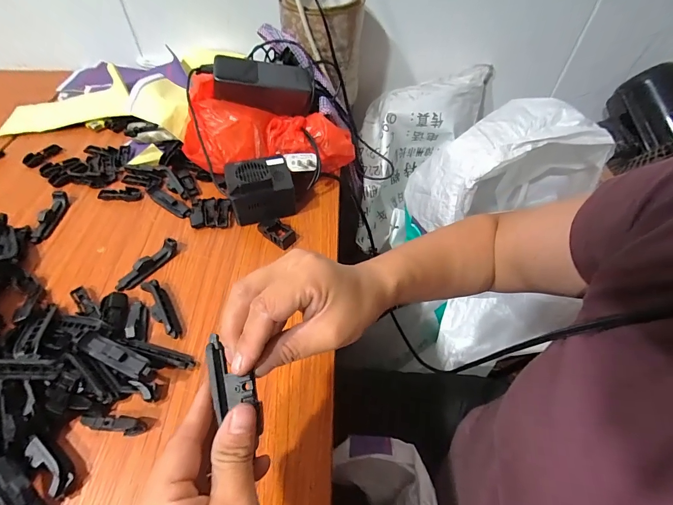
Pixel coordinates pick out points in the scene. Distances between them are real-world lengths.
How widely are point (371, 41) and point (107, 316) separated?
57.6 centimetres

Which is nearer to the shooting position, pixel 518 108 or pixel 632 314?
pixel 632 314

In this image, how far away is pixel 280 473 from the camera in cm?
26.6

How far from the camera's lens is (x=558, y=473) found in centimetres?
19.8

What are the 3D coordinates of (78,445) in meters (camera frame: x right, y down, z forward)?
(-0.208, 0.155, 0.278)

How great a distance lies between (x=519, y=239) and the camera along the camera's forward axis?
0.297 m

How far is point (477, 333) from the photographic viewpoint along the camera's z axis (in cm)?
61.5

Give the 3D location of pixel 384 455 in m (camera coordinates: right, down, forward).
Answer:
(0.056, 0.236, 0.401)

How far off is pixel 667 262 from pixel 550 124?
1.061 feet

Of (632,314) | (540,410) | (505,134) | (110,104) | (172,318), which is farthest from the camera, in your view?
(110,104)

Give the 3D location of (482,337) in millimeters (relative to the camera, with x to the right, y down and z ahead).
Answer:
(258, 150, 611)

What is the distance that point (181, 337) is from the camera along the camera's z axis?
0.337 m

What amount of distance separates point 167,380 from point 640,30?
3.058 ft

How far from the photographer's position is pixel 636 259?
7.96 inches

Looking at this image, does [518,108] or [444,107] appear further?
[444,107]

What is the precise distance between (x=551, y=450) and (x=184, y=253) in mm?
383

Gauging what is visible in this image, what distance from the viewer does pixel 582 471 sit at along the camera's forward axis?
0.189m

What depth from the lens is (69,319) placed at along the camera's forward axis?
0.335 m

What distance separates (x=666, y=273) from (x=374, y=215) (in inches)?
20.37

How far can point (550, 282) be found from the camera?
0.297 meters

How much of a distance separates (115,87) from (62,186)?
208 millimetres

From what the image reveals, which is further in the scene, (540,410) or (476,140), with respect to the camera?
(476,140)

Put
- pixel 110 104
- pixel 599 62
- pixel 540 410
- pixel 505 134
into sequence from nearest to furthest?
pixel 540 410 < pixel 505 134 < pixel 110 104 < pixel 599 62
